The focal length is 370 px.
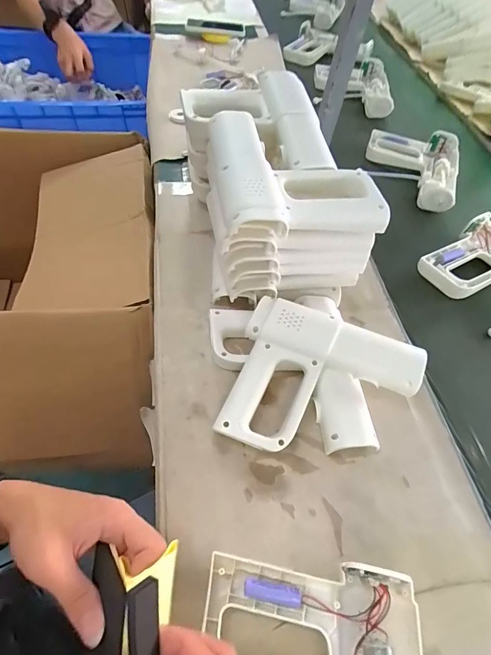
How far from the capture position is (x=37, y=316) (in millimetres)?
495

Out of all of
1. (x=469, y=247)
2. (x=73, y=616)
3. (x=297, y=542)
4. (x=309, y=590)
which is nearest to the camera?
(x=73, y=616)

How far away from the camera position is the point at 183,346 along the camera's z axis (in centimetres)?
48.8

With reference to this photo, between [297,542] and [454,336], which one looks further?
[454,336]

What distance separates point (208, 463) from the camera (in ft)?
1.35

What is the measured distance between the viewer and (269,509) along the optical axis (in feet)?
1.27

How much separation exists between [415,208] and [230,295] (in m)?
0.48

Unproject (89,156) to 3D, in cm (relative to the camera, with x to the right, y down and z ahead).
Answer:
(-32.6, -35.8, 78.0)

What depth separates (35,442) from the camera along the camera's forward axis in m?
0.53

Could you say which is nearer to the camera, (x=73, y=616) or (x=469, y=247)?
(x=73, y=616)

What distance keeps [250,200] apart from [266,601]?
0.38m

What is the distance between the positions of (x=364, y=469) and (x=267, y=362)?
0.528ft

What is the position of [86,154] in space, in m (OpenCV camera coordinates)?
(-0.331, -0.360, 0.776)

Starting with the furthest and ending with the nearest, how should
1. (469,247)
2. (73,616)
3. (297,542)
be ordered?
1. (469,247)
2. (297,542)
3. (73,616)

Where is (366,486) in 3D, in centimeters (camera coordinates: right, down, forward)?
(13.1, 17.3, 40.7)

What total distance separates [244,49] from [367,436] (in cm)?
107.1

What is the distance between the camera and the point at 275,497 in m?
0.39

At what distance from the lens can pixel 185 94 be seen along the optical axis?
0.52m

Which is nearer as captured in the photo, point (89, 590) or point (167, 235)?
point (89, 590)

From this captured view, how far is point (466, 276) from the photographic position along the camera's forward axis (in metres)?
0.60

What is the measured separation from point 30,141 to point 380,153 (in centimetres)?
71.6

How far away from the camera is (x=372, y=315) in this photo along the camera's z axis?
533 millimetres

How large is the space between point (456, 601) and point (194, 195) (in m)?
0.63
